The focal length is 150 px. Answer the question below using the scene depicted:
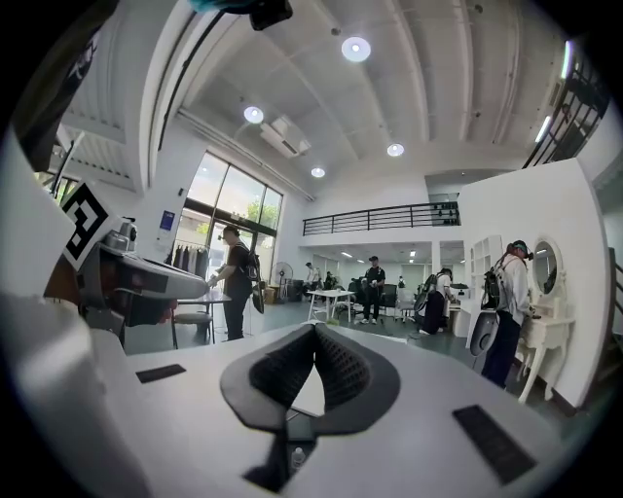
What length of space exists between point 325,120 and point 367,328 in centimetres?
621.8

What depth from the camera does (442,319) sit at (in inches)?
104.00

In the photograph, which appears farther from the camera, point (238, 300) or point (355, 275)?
point (355, 275)

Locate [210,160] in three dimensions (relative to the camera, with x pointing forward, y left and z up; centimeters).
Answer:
(372.0, 335.6, 288.3)

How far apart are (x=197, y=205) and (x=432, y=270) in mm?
7275

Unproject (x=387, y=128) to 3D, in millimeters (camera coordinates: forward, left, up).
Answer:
(4031, -2577, 4324)

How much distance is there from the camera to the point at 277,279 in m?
5.194

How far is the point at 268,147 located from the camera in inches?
189.14

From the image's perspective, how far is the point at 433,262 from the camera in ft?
12.421

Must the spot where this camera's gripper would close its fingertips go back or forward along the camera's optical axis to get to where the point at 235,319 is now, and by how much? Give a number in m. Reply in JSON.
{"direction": "forward", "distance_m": 1.449}

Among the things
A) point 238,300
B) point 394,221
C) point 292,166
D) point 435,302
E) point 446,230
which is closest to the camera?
point 238,300

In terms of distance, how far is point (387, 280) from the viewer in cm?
571.8

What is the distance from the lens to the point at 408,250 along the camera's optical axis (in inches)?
194.33

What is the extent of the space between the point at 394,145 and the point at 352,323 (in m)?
5.444

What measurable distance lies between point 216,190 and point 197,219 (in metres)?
1.128

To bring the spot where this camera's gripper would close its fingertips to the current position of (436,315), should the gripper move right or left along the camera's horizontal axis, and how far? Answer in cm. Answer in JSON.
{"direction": "right", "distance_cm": 253.1}

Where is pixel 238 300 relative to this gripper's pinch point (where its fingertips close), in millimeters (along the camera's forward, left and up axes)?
(1494, 904, -541)

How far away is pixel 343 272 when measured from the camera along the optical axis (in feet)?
24.167

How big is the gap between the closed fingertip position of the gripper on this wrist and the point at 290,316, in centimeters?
390.2

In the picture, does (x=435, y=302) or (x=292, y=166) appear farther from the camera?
(x=292, y=166)

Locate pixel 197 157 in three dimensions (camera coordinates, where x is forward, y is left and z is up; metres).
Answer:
(3.172, 3.433, 2.722)

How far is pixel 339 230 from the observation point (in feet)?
19.009

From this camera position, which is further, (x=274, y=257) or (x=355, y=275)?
(x=355, y=275)

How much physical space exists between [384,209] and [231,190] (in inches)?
213.75

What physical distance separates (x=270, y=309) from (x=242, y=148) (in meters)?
5.178

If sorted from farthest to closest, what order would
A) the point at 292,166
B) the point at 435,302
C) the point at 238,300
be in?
the point at 292,166
the point at 435,302
the point at 238,300

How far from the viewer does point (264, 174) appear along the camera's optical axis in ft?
16.768
